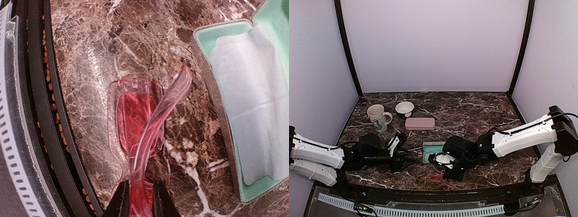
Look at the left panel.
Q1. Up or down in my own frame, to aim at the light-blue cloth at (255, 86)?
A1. up

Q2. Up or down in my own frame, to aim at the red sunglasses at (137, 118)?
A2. up

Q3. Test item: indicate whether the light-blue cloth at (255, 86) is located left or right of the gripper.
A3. right

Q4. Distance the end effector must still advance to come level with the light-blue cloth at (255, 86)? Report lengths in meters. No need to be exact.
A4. 0.05

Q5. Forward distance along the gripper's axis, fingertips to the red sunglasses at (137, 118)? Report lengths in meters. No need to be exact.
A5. 0.05

